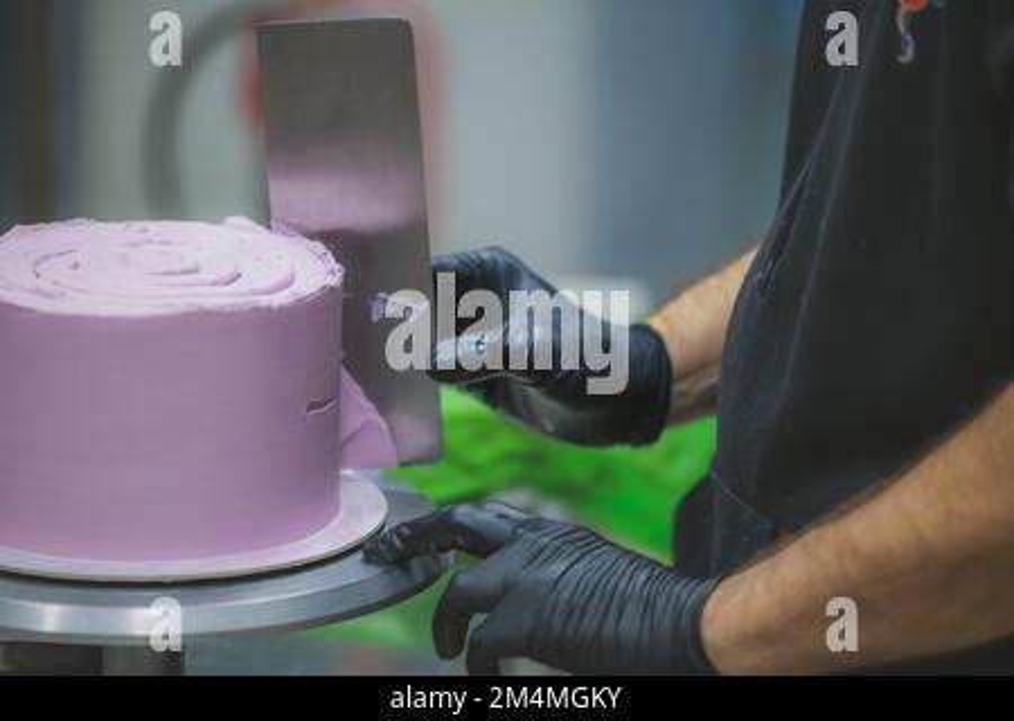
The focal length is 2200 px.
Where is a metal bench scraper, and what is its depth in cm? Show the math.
Location: (354, 188)
Opposite edges: (323, 21), (413, 458)
Span in the image = sqrt((413 - 323)^2 + (458 - 21)^2) = 446 px
Real span ≈ 24.6 cm
Distance = focal length * real span / span in the image = 2200 * 24.6 / 446 = 121.3 cm
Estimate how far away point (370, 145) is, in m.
1.21
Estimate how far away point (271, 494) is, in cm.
114.9
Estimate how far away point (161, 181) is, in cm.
128.0
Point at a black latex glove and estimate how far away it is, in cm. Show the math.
Location: (550, 593)
Opposite edges: (370, 544), (699, 638)
Span in the image = sqrt((699 - 370)^2 + (638 - 544)^2) = 342 px
Real span ≈ 17.9 cm
Distance = focal length * real span / span in the image = 2200 * 17.9 / 342 = 115.1 cm
